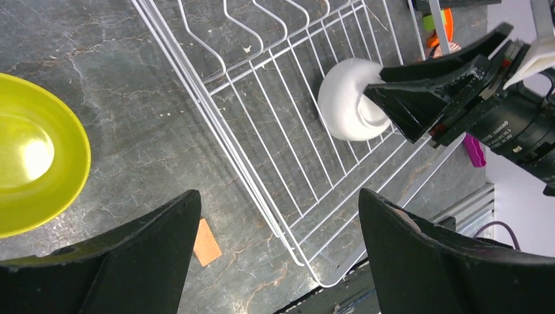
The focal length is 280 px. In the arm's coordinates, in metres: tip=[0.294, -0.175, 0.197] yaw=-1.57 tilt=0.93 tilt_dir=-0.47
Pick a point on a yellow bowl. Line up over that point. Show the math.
Yellow bowl: at (33, 170)
Where the gripper would land: (190, 162)
Offset right in the picture ≈ -0.131 m
Offset up in the picture ≈ 0.001 m
Picture right, in the arm's axes = (cos(yaw), sin(yaw)) = (cos(-1.57), sin(-1.57)) = (0.001, -1.000)
Picture up, in the arm's axes = (-sin(yaw), cos(yaw)) = (1.000, 0.001)
Move = offset right × picture right + offset up × picture up = -0.131 × (0.001, -1.000) + 0.001 × (1.000, 0.001) = (0.001, 0.131) m
Goal = tip + move = (0.294, -0.175) + (0.001, 0.131) = (0.295, -0.044) m
Distance to move = √(0.001² + 0.131²) = 0.131 m
Lined up to begin with (within 0.02 m)? 0.131 ≥ 0.02, so no
